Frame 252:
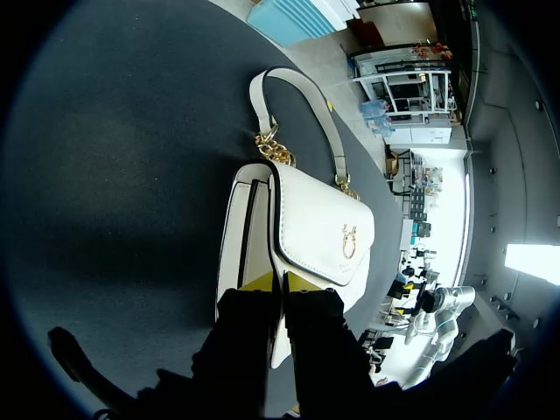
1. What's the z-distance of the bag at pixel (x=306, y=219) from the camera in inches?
4.8
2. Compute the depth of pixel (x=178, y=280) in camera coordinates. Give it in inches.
4.3
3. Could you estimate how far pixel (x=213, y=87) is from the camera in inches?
4.6
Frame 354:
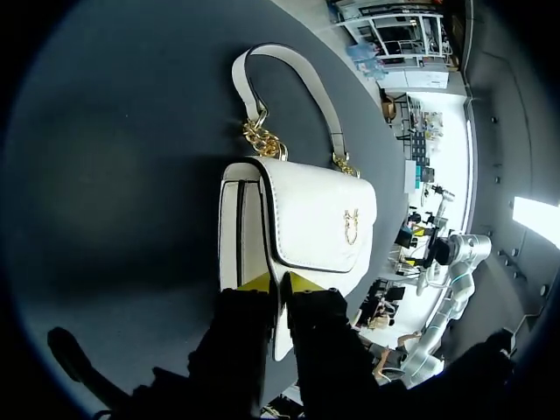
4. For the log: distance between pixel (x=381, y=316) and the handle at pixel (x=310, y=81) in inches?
205.8
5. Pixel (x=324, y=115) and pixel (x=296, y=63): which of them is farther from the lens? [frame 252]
pixel (x=296, y=63)
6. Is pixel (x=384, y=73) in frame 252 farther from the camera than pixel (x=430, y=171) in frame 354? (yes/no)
No.
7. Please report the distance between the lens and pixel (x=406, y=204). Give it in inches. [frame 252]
172.2
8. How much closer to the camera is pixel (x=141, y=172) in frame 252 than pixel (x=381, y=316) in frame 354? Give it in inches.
140.0
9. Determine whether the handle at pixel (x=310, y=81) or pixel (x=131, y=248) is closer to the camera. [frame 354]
pixel (x=131, y=248)
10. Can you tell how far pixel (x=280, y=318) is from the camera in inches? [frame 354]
3.9
